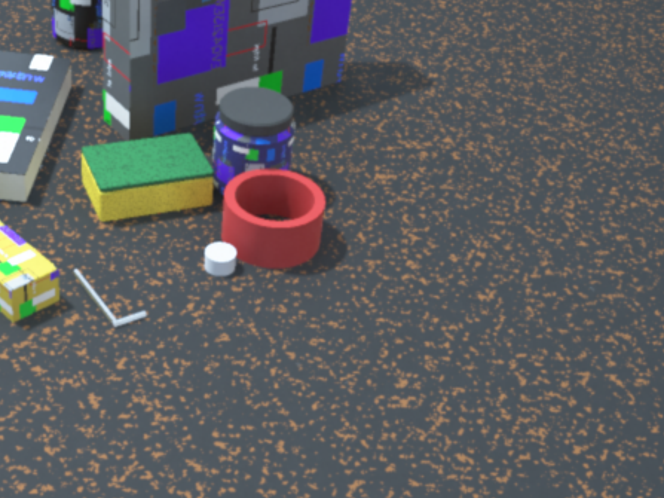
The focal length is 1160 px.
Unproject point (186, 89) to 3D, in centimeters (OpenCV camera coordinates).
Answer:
(-15.4, -16.8, 123.8)

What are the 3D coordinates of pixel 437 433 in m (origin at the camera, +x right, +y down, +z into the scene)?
(0.086, 0.151, 0.947)

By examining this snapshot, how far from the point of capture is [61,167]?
3.879ft

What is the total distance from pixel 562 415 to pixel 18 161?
0.562 m

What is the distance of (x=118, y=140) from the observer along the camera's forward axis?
123.2cm

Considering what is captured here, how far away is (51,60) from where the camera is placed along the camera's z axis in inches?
50.36

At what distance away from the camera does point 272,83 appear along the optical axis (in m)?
1.315

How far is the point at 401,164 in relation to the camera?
125.9 cm

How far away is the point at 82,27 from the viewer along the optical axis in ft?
4.426

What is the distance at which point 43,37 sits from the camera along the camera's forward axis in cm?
138.6

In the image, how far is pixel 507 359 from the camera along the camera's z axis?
1.028m

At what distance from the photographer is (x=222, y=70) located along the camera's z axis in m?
1.255

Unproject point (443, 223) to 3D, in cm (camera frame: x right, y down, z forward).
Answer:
(11.3, -2.6, 118.1)
